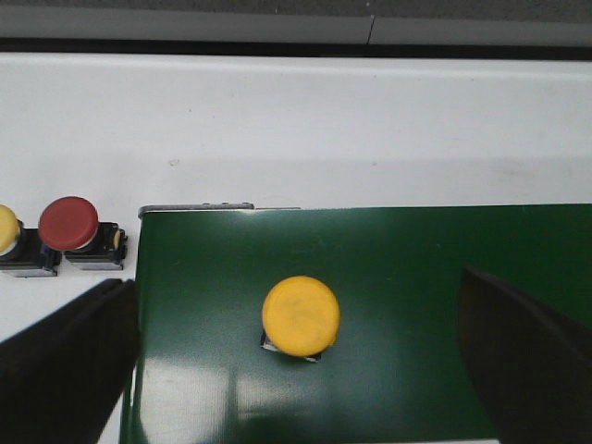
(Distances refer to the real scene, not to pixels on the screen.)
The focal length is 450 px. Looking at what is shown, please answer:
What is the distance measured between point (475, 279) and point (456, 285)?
217 mm

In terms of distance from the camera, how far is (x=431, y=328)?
0.289 metres

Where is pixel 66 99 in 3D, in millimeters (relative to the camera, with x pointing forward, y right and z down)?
(426, -215, -95)

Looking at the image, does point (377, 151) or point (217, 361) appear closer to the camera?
point (217, 361)

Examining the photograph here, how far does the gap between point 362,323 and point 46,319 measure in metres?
0.233

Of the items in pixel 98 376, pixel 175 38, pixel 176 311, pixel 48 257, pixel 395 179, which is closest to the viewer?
pixel 98 376

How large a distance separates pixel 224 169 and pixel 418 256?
7.35 inches

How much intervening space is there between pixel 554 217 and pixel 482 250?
0.059m

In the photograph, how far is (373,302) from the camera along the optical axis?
29.4 centimetres

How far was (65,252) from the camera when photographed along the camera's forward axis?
32.9cm

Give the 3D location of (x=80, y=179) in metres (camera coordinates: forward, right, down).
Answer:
(0.396, -0.187, -0.019)

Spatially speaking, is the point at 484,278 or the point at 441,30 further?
the point at 441,30

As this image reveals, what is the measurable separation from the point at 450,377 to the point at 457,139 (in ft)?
0.739

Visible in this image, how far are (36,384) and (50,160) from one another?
0.386 m

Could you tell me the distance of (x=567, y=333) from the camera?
0.240 ft

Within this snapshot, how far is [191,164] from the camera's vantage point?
1.323 ft

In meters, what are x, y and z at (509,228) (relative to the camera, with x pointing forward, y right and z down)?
(0.316, 0.147, 0.019)

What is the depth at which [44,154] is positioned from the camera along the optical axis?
404 millimetres

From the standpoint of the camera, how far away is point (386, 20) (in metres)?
0.413

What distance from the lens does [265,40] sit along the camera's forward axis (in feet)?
1.453

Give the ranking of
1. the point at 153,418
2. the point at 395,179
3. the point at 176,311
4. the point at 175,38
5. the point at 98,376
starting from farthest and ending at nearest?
the point at 175,38
the point at 395,179
the point at 176,311
the point at 153,418
the point at 98,376

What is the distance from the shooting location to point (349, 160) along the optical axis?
409 mm

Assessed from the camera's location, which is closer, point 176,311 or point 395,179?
point 176,311
